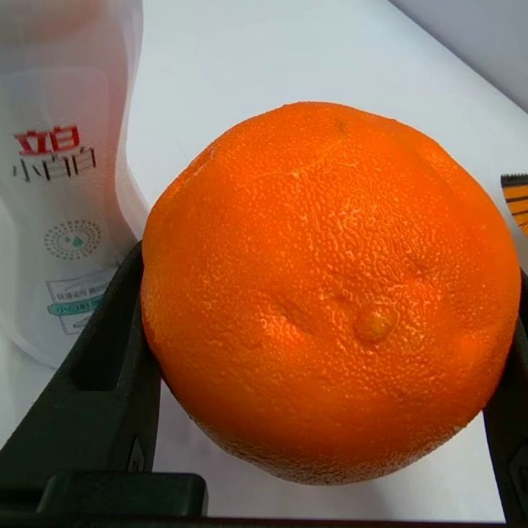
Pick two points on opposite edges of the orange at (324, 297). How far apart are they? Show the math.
True span ≈ 6.9 cm
Opposite edges: (198, 424), (457, 165)
Span in pixels = √((457 − 198)² + (424 − 165)²) = 366 px
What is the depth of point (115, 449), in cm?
7.3
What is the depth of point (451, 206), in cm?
7.9
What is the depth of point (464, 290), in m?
0.076
